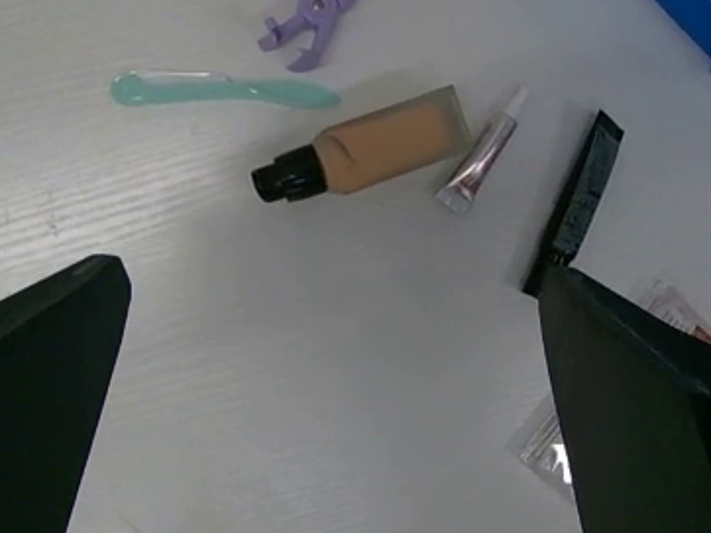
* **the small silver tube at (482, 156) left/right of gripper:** right
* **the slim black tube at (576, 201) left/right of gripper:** right
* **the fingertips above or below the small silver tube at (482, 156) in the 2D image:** below
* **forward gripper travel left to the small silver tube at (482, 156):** 17.4 cm
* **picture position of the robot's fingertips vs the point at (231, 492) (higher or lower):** higher
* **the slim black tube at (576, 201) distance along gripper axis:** 15.4 cm
